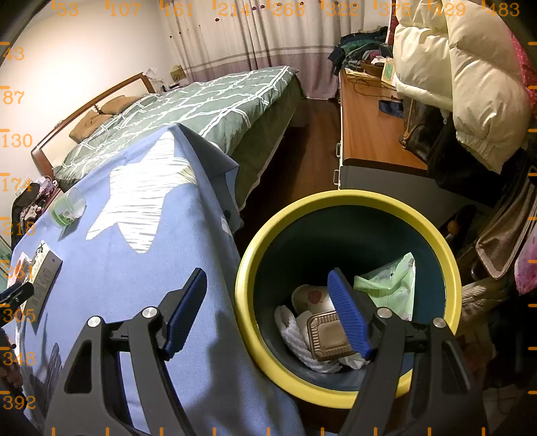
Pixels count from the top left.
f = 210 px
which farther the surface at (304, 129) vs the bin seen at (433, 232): The surface at (304, 129)
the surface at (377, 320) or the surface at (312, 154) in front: The surface at (377, 320)
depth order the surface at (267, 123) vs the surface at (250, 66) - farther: The surface at (250, 66)
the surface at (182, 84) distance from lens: 2.65 metres
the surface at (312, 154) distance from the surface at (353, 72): 0.84 metres
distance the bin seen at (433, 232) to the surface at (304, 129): 1.99 metres
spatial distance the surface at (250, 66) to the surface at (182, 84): 1.21 metres
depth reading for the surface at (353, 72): 1.26 metres
